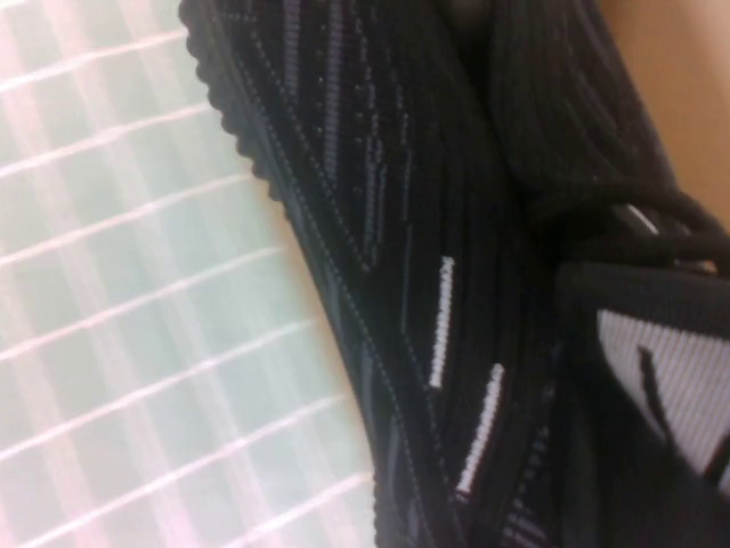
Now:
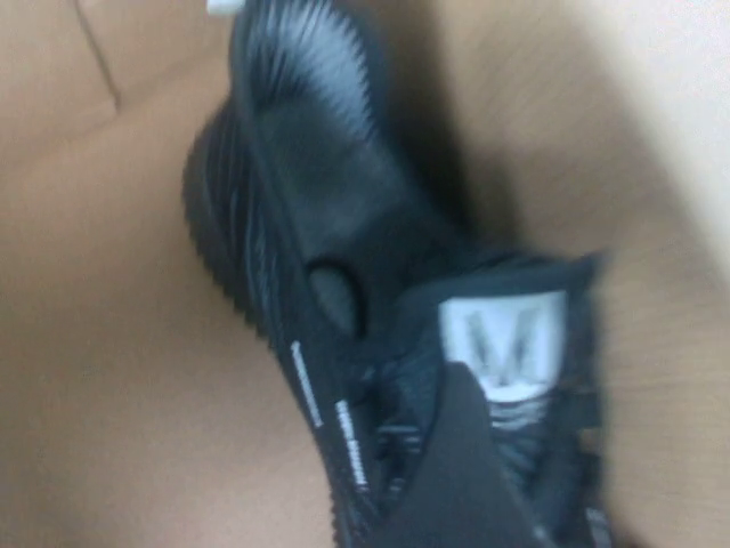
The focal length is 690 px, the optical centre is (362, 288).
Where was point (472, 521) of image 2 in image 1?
on the gripper
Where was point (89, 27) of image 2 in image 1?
out of view
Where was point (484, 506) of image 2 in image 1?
on the gripper
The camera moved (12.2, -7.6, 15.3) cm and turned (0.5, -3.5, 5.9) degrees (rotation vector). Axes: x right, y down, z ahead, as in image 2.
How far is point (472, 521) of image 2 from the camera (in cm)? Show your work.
Match in image 1: it moves with the camera, so can't triangulate
Depth ≈ 7.1 cm
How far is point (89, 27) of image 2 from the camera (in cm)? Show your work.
Match in image 1: out of view, so can't triangulate
Depth ≈ 22.9 cm
